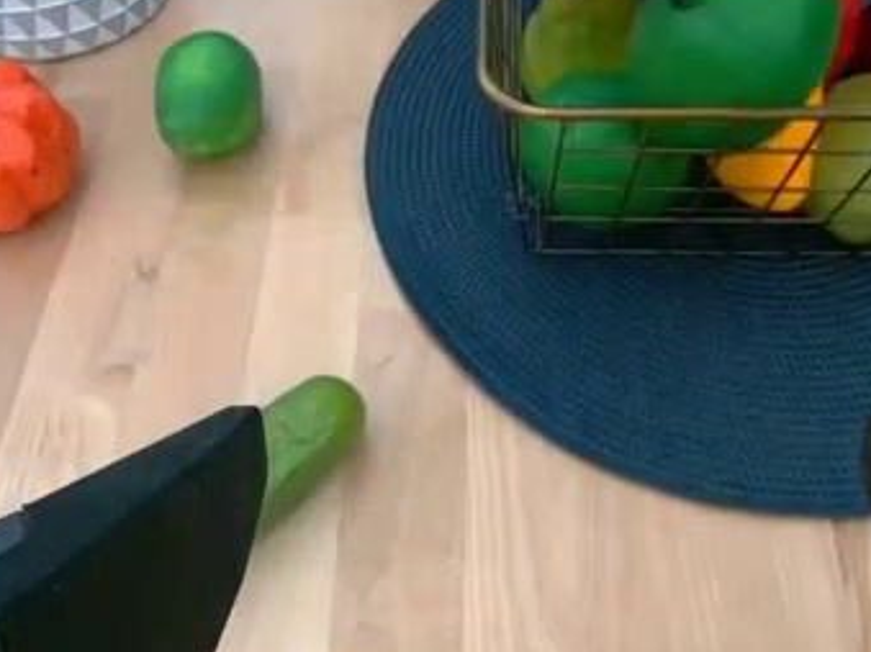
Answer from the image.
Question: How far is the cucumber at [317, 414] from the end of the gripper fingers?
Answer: About 8.2 in

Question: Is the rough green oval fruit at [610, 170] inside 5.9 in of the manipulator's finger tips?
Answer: No

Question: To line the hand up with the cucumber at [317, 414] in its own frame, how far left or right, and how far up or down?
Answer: 2.9 in left, 3.3 in down

